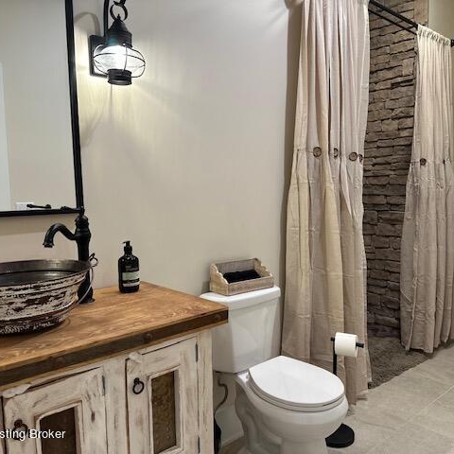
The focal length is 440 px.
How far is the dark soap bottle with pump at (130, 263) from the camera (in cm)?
160.6
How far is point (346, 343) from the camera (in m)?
2.080
